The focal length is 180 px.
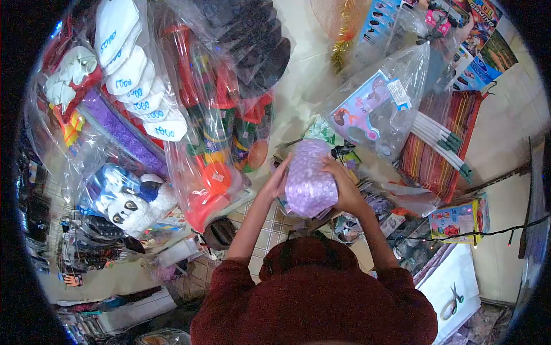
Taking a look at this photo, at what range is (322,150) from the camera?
488 millimetres

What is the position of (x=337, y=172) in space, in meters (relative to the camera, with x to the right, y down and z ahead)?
(0.109, 0.002, 0.373)

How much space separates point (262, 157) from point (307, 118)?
0.410m

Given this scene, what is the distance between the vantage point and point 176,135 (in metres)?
0.215

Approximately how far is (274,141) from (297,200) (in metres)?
0.473

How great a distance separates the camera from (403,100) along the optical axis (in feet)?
0.923

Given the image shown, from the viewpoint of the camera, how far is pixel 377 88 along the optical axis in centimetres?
31.5

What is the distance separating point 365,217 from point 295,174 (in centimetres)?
19.2

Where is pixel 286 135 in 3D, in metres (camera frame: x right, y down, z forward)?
(-0.001, -0.164, 0.817)

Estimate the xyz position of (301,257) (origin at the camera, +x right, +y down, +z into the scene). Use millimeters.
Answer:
(45, 269, 502)

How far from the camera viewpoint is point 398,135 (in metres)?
0.360

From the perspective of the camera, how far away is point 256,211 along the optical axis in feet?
1.442

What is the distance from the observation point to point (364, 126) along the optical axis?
0.401 m

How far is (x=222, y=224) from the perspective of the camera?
1.279m

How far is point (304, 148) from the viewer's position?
50.6 cm
